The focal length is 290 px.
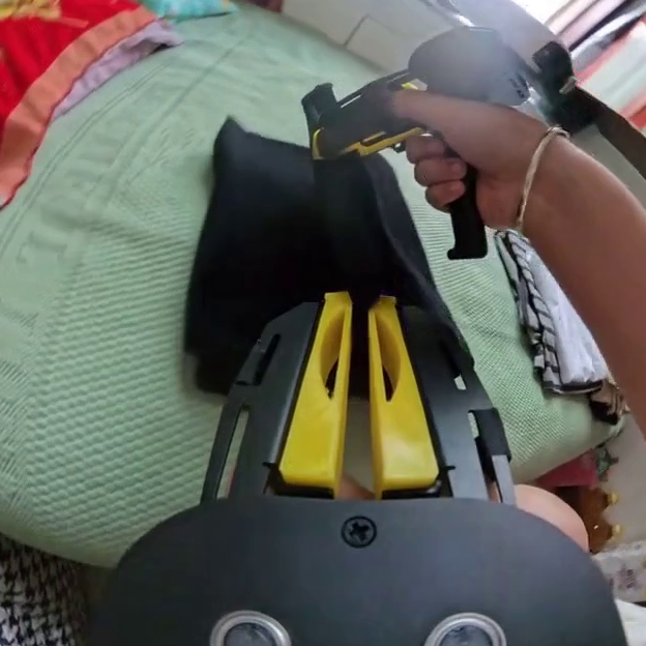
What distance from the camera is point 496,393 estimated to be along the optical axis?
373mm

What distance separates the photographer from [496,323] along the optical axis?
1.493 feet

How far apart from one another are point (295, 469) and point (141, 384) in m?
0.18

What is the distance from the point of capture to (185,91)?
0.35 meters

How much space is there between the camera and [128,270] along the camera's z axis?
217 millimetres

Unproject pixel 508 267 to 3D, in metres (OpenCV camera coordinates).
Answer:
(0.420, -0.126, 0.566)

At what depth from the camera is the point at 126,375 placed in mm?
190

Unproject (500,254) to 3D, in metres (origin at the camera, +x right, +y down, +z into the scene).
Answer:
(0.426, -0.166, 0.605)

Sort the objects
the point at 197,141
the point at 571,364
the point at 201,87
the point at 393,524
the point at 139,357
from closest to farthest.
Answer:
the point at 393,524
the point at 139,357
the point at 197,141
the point at 201,87
the point at 571,364

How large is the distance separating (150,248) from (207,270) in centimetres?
5.9

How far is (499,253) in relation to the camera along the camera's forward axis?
0.61 m

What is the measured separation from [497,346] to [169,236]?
491 mm

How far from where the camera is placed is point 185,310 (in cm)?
23.1

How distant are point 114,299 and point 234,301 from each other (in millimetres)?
102

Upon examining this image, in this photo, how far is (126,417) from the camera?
0.18m

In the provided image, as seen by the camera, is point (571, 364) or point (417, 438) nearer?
point (417, 438)

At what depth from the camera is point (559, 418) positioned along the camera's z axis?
438 millimetres

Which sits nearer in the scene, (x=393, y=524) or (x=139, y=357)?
(x=393, y=524)

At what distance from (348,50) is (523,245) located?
129.6cm

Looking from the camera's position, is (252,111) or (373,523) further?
(252,111)

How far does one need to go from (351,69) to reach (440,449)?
1234 mm

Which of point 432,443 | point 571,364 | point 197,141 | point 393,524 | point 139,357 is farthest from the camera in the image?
point 571,364

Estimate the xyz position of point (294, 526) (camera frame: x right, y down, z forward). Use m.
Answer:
(-0.007, 0.039, 0.049)
